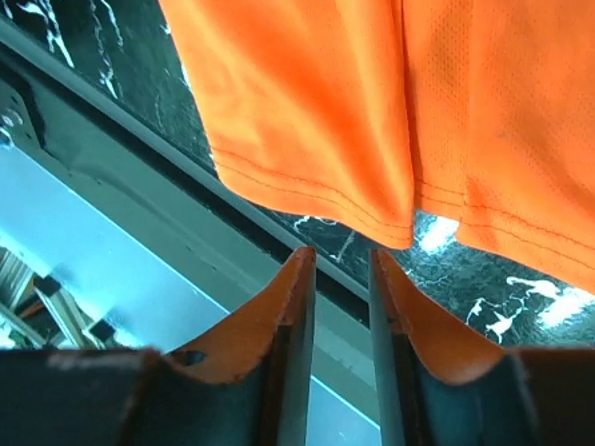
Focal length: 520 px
- Is the arm lined up on the orange cloth seen at 518,51, give or take 4 centimetres?
= No
- What is the remaining forward travel for the fingers to reach the orange cloth seen at 518,51? Use cm.
= 3.6
